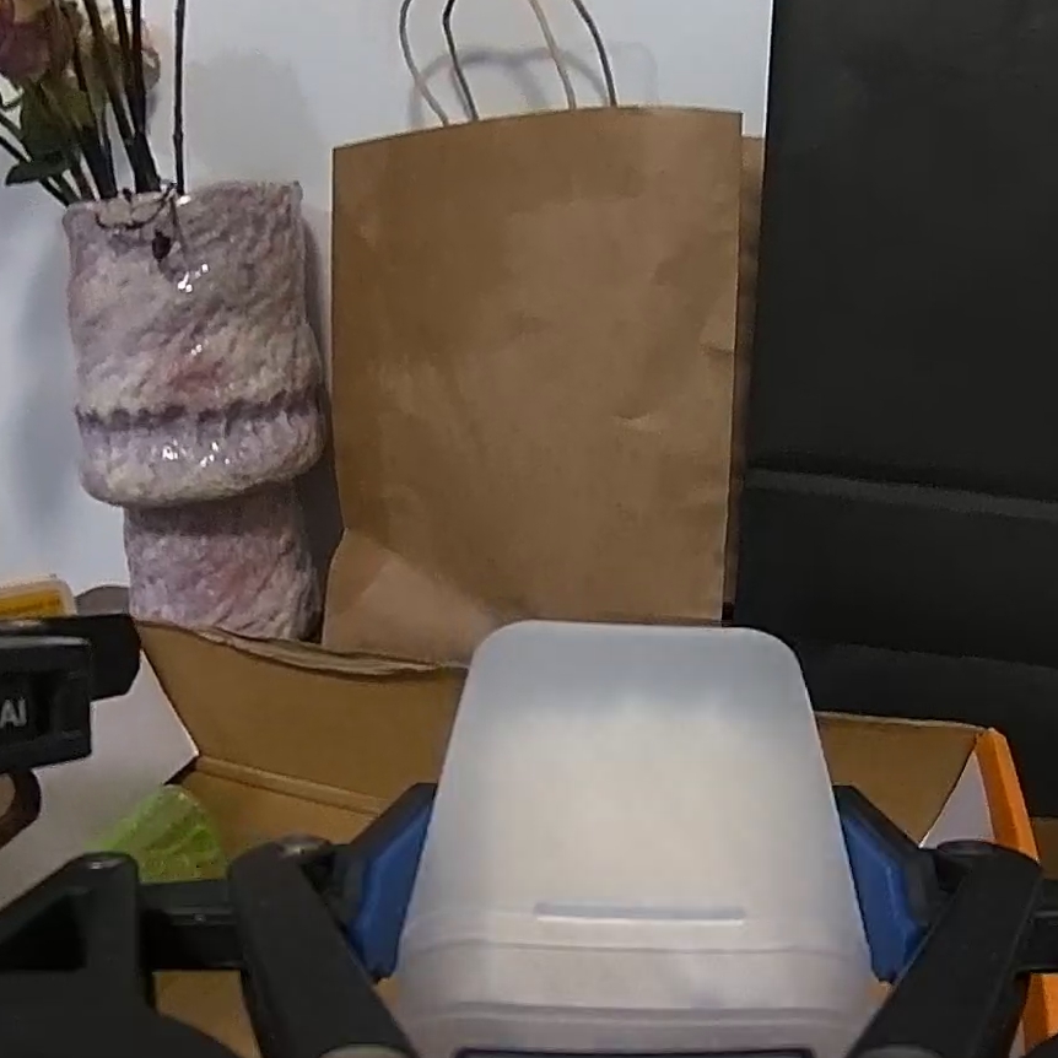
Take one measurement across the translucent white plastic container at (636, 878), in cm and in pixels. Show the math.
Physical span ≈ 4.7 cm
Edge pixels: (424, 850), (843, 846)
Span in the image = √((843 − 424)² + (850 − 846)²) = 419 px
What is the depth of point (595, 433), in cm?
37.6
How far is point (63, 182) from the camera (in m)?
0.36
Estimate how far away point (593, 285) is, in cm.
36.3
